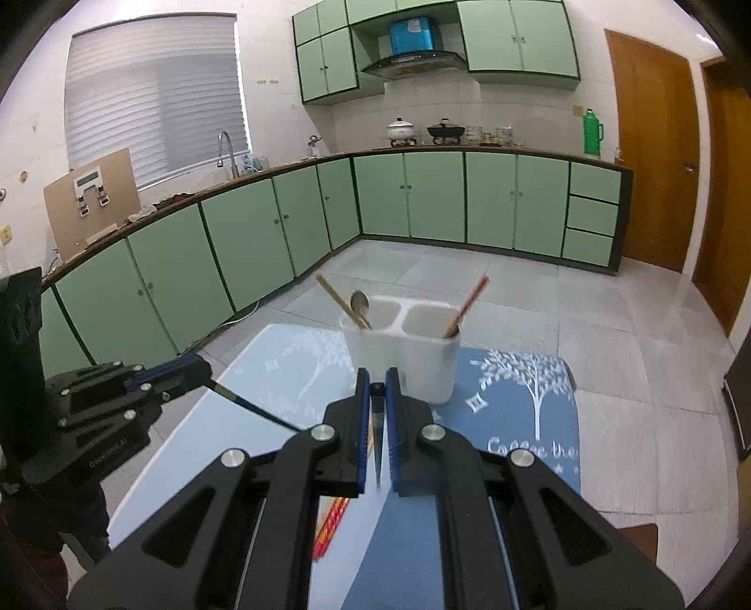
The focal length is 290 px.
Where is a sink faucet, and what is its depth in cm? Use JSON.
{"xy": [220, 163], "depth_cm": 144.2}
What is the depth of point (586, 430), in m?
0.729
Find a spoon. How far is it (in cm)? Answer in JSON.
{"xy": [358, 299], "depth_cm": 38.5}
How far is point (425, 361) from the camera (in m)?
0.332
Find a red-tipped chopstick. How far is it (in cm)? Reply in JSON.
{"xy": [452, 329], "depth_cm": 30.2}
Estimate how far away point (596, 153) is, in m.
1.232
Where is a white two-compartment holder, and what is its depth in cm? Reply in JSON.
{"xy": [405, 337], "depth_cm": 32.1}
